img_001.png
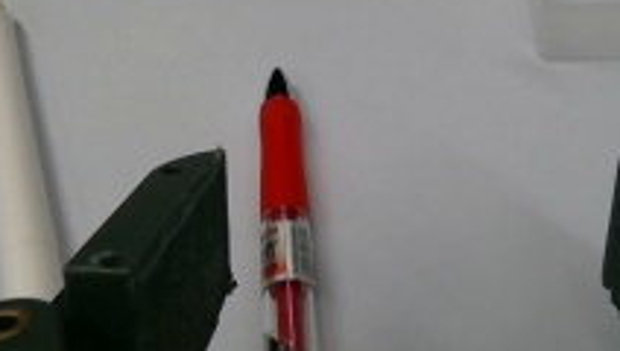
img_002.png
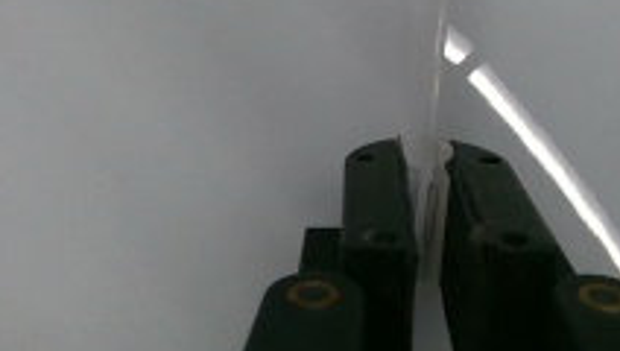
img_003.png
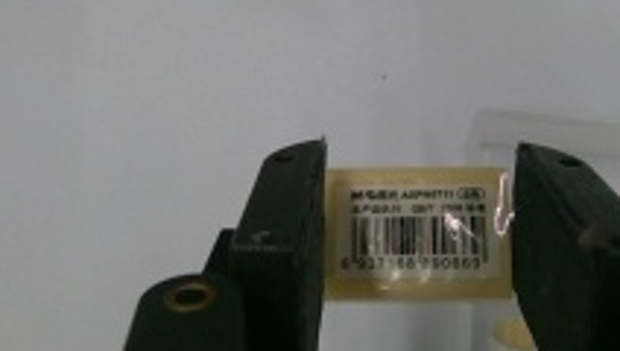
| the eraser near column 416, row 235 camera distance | 8.8 cm |
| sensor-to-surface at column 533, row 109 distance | 18.9 cm |
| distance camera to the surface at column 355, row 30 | 20.1 cm |
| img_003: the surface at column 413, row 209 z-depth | 8.9 cm |
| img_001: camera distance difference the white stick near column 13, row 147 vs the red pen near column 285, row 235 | 3.4 cm |
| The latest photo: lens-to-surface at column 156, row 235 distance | 18.3 cm |
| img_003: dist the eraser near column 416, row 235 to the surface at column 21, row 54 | 16.4 cm |
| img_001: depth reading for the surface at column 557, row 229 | 14.4 cm |
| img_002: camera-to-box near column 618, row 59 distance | 12.2 cm |
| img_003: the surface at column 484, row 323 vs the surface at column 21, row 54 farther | The surface at column 21, row 54 |
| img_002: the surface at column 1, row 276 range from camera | 10.8 cm |
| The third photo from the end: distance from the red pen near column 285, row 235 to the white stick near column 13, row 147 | 8.6 cm |
